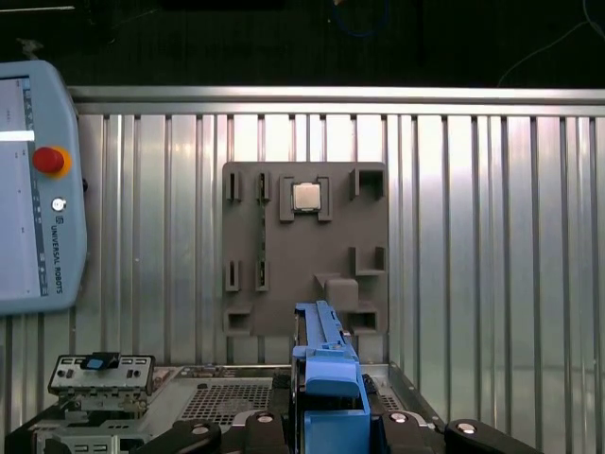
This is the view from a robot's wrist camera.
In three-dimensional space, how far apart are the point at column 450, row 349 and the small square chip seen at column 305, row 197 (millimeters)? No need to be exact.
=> Approximately 268 mm.
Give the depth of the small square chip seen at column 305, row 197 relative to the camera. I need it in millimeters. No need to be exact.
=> Approximately 457 mm.
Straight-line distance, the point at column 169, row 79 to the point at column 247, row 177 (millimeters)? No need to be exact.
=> Approximately 1022 mm.
